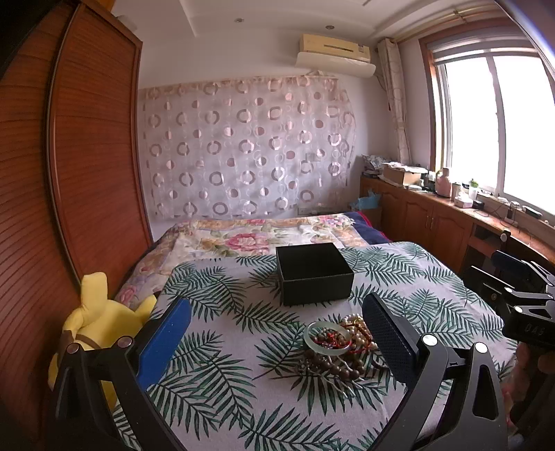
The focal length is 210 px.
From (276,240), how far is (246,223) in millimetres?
360

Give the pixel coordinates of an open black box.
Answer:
[314,278]

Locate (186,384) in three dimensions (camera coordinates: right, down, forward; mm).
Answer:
(-121, 199, 215)

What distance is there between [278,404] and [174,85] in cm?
251.2

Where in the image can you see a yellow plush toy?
(97, 330)

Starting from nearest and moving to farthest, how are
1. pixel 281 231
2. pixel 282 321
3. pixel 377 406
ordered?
1. pixel 377 406
2. pixel 282 321
3. pixel 281 231

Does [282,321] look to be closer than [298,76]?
Yes

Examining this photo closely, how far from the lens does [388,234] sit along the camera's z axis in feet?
6.202

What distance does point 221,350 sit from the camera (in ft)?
0.909

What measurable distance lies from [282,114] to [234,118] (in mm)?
484

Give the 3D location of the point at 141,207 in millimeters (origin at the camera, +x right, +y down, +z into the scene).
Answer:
(-879, -182, 1175)

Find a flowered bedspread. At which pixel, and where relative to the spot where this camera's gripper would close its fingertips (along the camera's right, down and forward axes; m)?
[257,238], offset (-0.126, -0.022, 1.206)

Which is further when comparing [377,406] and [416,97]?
[416,97]

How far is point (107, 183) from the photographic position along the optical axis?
30.64 inches

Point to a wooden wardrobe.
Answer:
[69,173]

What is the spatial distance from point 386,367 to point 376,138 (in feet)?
8.346

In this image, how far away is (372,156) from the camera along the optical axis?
2137mm

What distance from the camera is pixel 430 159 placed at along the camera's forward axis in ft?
5.274

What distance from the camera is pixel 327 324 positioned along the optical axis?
0.992 feet

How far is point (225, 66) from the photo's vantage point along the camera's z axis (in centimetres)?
164.7

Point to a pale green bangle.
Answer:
(327, 338)

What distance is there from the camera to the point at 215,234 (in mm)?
1378
